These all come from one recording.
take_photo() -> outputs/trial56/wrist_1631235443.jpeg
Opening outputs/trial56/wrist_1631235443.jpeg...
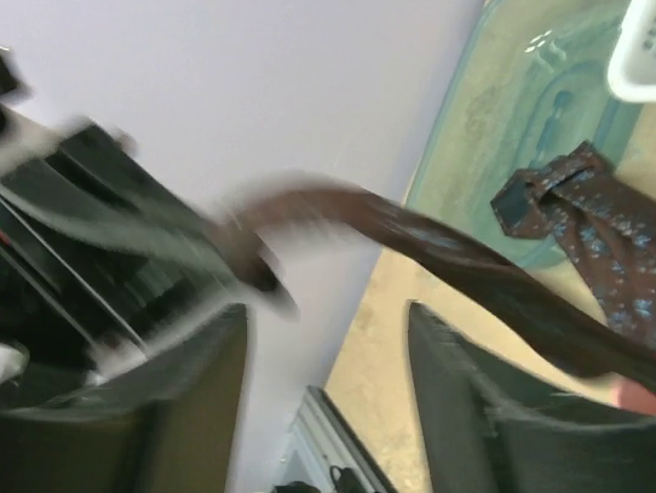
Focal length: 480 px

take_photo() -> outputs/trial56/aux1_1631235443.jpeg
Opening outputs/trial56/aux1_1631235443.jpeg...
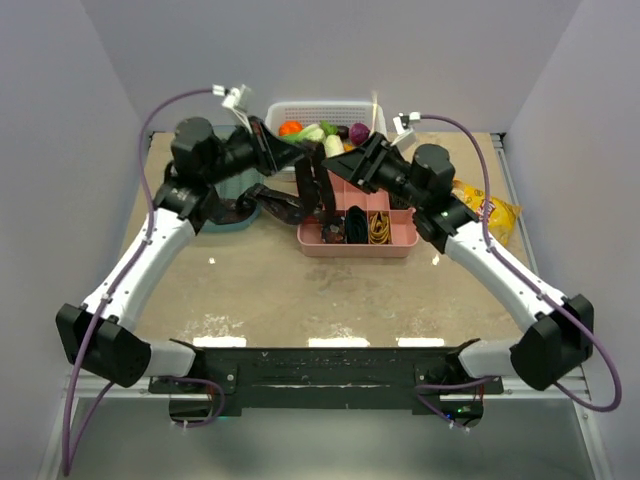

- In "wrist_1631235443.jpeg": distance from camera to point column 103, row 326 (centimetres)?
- ~21.0cm
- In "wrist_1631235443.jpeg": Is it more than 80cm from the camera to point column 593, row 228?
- no
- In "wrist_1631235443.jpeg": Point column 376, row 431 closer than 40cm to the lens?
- no
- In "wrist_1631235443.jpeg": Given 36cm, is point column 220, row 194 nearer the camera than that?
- no
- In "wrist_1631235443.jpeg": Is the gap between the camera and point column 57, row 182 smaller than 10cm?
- no
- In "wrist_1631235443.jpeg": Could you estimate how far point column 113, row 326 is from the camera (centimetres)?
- ~21.0cm
